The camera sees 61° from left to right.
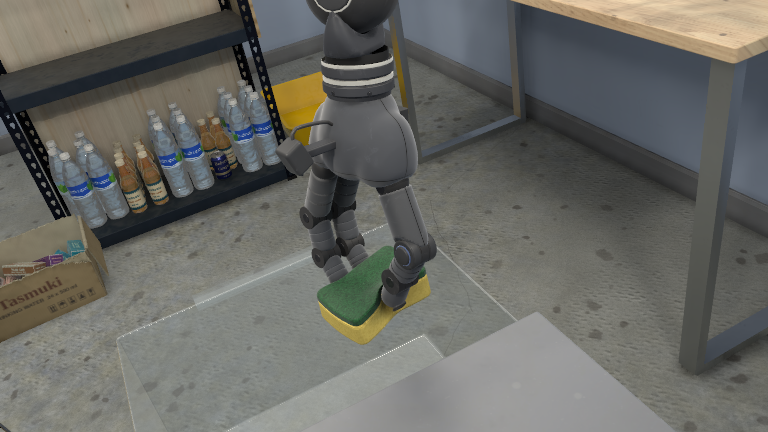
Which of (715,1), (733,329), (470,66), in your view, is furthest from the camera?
(470,66)

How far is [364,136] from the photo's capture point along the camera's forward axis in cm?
52.5

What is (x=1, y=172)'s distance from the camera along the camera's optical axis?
11.044 feet

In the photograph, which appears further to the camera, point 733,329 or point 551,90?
point 551,90

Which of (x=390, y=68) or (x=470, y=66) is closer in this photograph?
(x=390, y=68)

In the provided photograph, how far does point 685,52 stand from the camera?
2.001 m

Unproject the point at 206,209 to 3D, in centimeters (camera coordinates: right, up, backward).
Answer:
(-72.2, 2.6, -266.6)

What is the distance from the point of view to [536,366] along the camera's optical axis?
1.846ft

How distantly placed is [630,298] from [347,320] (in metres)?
1.471

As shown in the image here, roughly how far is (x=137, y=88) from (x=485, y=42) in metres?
1.534

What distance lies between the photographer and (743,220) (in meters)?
2.026

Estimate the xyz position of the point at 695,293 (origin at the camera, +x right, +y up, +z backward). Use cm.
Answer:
(70.2, -17.5, -147.6)

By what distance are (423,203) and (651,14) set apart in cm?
126.2

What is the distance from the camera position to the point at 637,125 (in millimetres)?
2311

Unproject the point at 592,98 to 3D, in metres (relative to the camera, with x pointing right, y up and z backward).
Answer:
(0.788, 0.444, -2.475)

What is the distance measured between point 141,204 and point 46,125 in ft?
1.588

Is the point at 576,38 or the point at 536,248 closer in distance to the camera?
the point at 536,248

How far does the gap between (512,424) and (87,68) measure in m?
2.251

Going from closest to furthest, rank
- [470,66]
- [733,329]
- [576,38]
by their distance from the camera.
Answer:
[733,329] → [576,38] → [470,66]

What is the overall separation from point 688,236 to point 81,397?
1.884 meters

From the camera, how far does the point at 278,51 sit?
3.997 metres

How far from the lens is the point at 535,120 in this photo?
2851 millimetres

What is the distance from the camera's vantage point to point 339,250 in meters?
0.642
